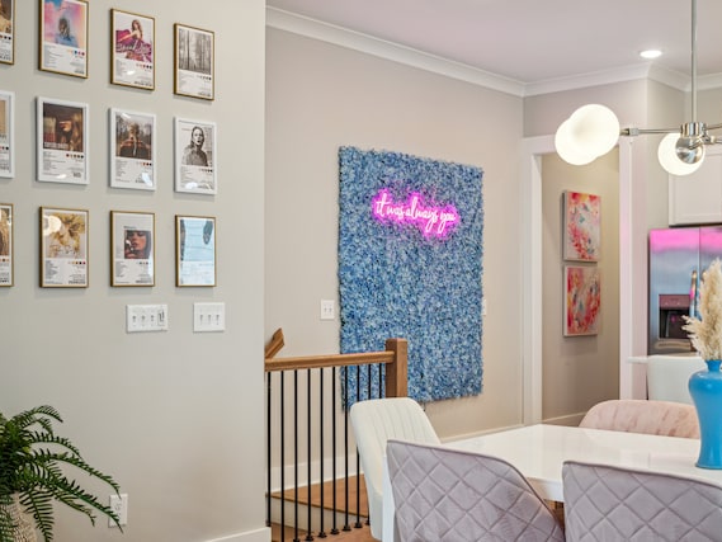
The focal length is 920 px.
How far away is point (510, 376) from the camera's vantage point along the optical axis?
6.73 metres

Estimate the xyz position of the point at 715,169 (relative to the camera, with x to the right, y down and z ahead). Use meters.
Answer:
(2.39, -0.68, 6.23)

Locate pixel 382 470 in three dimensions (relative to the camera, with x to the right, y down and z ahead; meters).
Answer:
(0.07, 0.69, 3.18)

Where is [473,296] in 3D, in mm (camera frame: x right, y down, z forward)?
(773, 174, 6293)

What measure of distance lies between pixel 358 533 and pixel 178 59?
2369 mm

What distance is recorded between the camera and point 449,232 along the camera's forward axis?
6086 mm

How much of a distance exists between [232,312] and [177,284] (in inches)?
12.2

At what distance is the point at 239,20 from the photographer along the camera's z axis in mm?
3936

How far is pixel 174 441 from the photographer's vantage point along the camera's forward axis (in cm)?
370

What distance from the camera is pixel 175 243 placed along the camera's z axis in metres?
3.71

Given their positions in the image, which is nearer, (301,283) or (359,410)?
(359,410)

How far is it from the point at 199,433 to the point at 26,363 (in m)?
0.82

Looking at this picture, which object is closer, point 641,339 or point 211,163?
point 211,163

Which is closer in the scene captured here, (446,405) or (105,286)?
(105,286)

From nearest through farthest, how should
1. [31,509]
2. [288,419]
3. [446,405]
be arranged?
[31,509], [288,419], [446,405]

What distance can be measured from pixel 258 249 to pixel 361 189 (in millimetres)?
1582

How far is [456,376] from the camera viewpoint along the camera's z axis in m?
6.14

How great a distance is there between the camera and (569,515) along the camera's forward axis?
2242 millimetres

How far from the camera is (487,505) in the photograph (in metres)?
2.38

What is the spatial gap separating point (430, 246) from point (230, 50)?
2.39 metres

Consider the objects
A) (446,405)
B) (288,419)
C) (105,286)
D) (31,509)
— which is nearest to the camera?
(31,509)

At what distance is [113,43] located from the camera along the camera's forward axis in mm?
3502

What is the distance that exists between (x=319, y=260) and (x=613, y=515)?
3.29m
